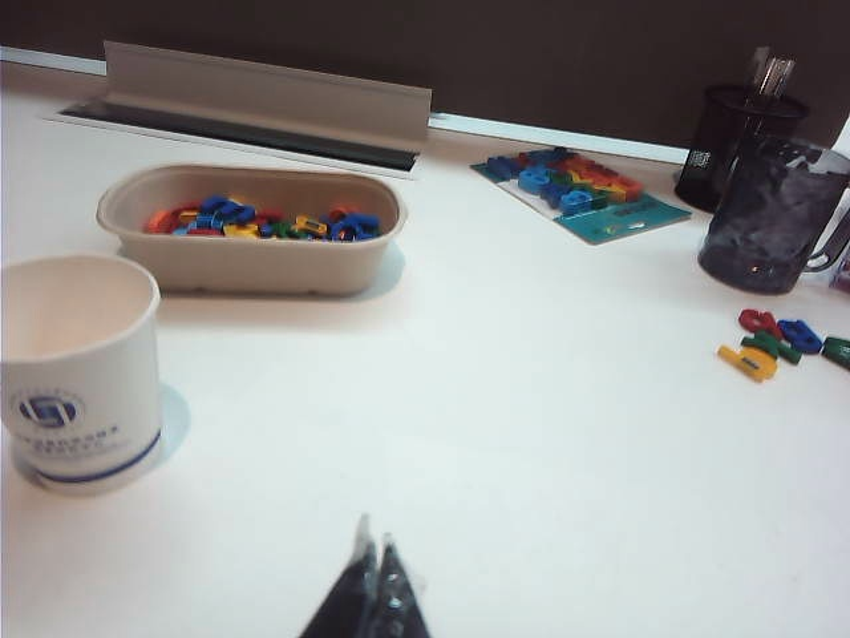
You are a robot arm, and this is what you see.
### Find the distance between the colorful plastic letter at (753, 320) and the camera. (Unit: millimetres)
About 424 millimetres.

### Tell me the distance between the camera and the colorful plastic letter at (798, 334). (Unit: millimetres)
Around 410 millimetres.

